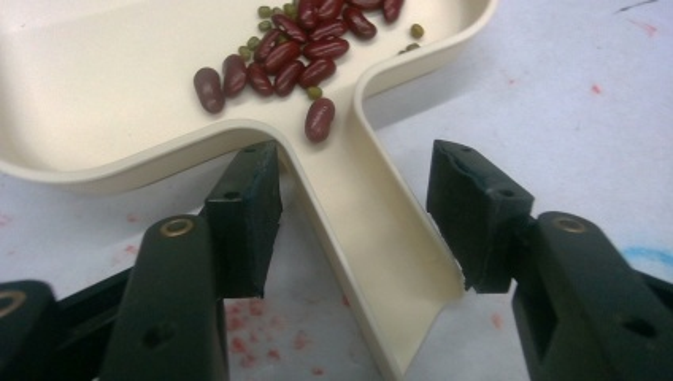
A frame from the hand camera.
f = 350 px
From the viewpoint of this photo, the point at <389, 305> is 10.5 cm away.
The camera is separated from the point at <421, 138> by 12.3 cm.
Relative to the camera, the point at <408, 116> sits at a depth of 12.5 cm.
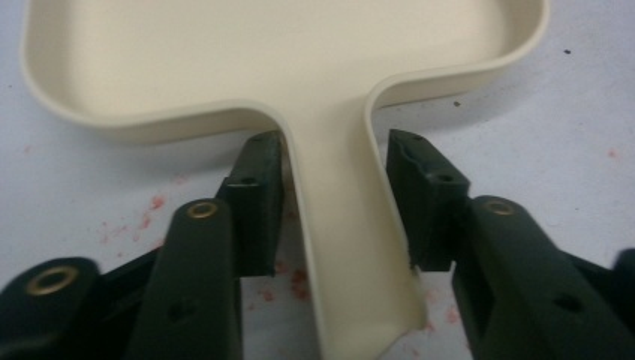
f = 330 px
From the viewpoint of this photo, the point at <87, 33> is 11.8 cm away.
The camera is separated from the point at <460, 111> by 12.0 cm.
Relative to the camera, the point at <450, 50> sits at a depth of 12.7 cm.
